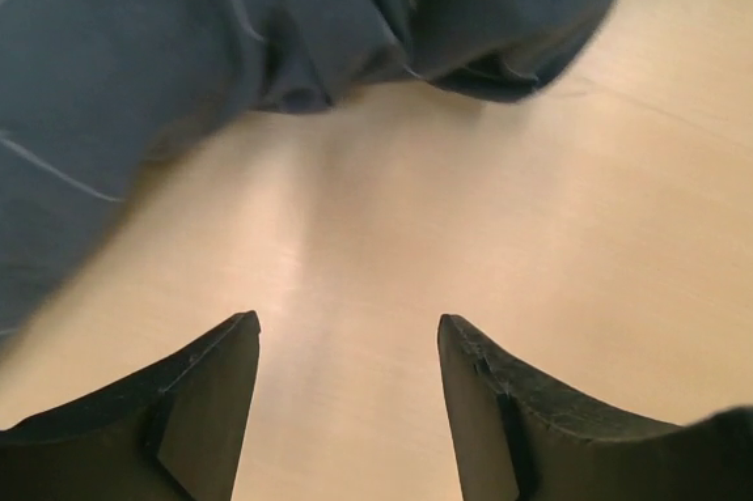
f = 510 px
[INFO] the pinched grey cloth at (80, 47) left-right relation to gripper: left
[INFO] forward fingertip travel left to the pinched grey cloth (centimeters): 5.9
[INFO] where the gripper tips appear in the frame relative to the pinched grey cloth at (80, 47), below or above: below
